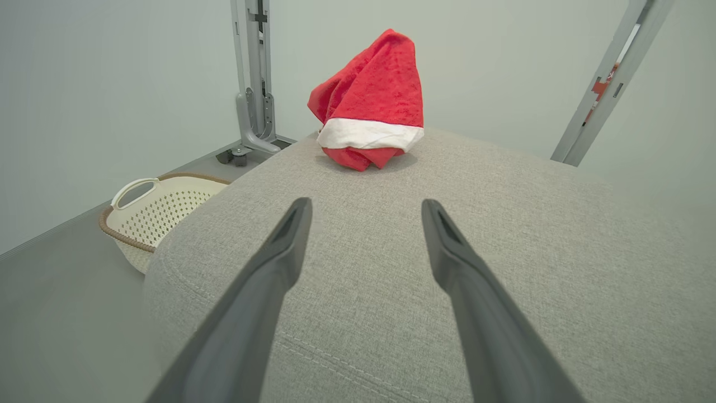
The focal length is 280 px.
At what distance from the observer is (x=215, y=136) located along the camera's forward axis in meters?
0.914

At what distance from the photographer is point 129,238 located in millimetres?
480

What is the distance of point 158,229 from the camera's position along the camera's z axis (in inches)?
27.25

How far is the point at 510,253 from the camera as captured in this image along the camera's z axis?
27.1cm

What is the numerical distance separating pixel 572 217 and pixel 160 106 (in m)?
0.936

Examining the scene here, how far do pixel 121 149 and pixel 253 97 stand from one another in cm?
44.0

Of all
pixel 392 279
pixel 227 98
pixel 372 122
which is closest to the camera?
pixel 392 279

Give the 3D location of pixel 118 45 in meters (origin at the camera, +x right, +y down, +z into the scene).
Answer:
(-0.548, -0.338, 0.600)

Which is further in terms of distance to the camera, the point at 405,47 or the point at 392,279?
the point at 405,47

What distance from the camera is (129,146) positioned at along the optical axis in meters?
0.693

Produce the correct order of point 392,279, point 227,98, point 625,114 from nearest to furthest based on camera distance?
point 392,279
point 625,114
point 227,98

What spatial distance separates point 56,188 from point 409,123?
0.779m

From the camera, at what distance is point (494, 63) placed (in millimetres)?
722

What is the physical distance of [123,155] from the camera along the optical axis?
68.6 centimetres

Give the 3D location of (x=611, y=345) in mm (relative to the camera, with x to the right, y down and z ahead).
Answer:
(204, 123, 207)

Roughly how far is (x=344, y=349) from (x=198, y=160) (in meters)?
0.888

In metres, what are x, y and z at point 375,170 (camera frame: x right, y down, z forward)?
(0.025, -0.030, 0.375)

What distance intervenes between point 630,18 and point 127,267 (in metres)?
1.232

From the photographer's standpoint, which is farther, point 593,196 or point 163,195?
point 163,195

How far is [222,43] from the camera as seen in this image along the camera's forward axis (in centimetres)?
83.5

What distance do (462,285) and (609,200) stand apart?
451mm

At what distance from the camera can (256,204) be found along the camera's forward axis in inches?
12.03

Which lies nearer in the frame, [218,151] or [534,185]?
[534,185]
